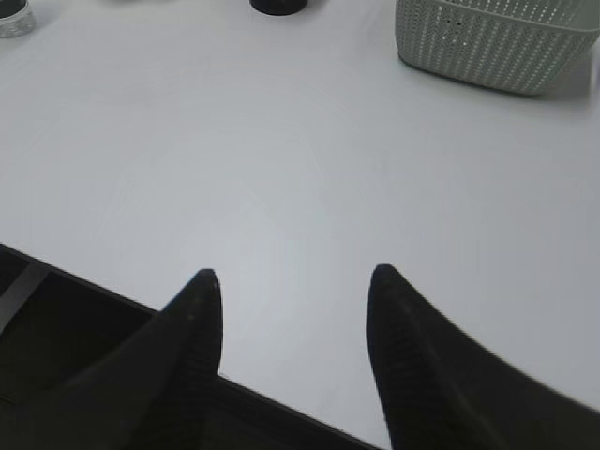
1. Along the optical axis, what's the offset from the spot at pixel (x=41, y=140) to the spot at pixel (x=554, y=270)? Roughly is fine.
approx. -7 cm
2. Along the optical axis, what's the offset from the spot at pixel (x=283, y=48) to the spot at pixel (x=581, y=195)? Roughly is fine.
approx. -11 cm
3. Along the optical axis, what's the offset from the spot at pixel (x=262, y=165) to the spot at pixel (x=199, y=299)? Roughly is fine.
approx. -32 cm
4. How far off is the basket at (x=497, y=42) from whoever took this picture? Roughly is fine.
approx. 43 cm
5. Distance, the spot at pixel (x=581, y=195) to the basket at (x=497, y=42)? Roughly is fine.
approx. 16 cm
